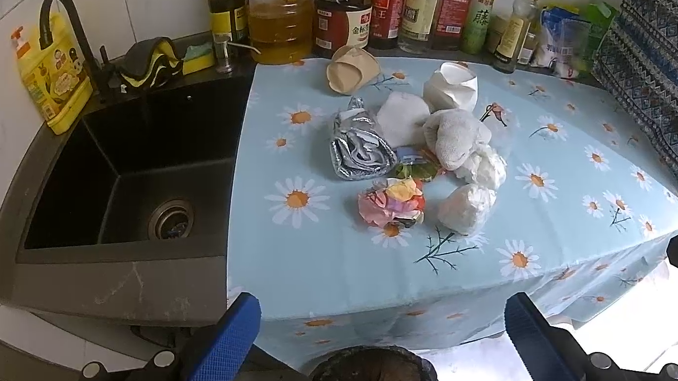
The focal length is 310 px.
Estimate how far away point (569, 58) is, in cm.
56.4
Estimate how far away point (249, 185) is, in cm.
31.1
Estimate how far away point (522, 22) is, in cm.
44.3
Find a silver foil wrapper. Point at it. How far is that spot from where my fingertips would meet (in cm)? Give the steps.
Where the fingertips would meet: at (384, 291), depth ≈ 13.1 cm
Silver foil wrapper: at (362, 155), depth ≈ 30.7 cm
Ahead = object depth - fingertip depth = 30.7 - 13.1 = 17.6 cm
Right of the fingertips ≈ -2.3 cm
Down from the fingertips ≈ -9.3 cm
Distance = √(ahead² + right² + down²) = √(17.6² + (-2.3)² + (-9.3)²) = 20.0 cm
